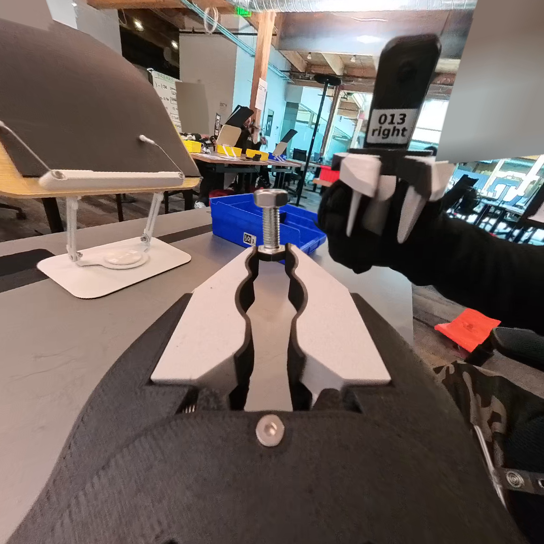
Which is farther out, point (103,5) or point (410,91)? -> Point (103,5).
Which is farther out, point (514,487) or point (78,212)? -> Point (78,212).
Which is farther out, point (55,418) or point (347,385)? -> Point (55,418).
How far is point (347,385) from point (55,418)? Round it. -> 12 inches.
